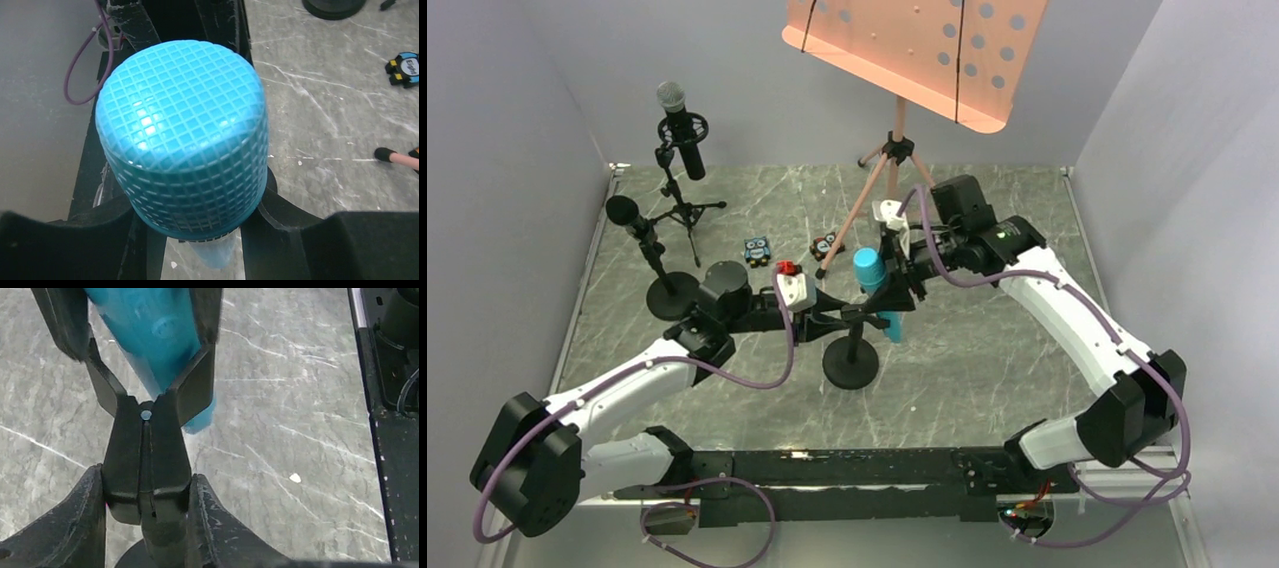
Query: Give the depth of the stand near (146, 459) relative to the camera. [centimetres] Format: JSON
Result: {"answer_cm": 14}
